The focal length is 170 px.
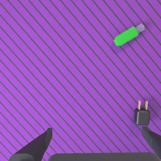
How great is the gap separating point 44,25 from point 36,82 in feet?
0.344

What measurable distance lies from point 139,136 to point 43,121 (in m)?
0.187

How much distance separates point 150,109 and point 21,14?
0.294m

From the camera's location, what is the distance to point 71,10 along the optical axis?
0.294m

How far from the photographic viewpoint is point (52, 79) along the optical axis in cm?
31.1

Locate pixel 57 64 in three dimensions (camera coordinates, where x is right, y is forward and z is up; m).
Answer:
(-0.043, 0.307, 0.030)

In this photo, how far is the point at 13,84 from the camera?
1.036 ft

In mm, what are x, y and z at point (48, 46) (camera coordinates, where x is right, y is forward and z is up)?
(-58, 304, 63)

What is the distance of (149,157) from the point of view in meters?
0.101

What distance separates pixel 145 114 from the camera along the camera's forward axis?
0.289 m

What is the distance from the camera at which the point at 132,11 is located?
289 mm

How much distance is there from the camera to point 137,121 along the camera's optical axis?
292 mm

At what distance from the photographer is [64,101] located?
0.315 metres

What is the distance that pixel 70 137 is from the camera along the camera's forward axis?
323 mm

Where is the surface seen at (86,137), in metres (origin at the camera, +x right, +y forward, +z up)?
(0.012, 0.322, -0.111)
